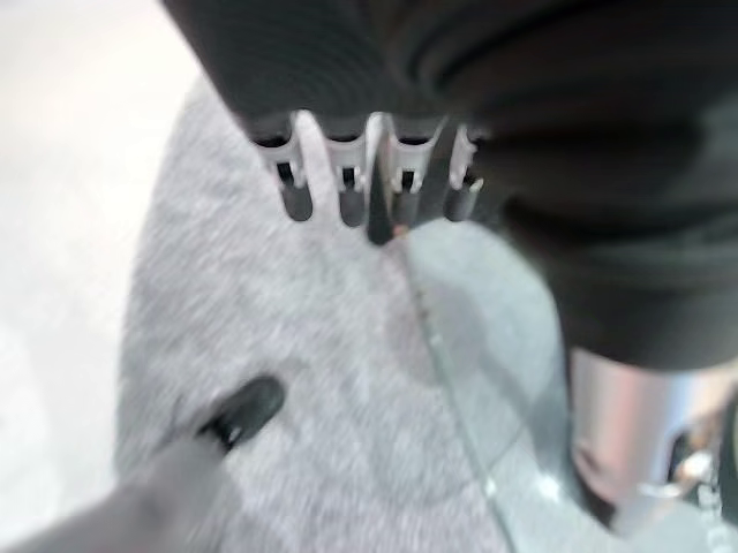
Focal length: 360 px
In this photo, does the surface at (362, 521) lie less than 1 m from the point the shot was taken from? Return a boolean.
true
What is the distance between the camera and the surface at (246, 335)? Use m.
I'd say 0.604 m.
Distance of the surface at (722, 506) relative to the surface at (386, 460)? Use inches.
I get 16.7 in.
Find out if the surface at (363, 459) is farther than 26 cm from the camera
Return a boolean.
true
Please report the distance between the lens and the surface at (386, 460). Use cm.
It's 60.4 cm away.
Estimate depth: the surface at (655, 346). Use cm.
Around 8.4 cm.
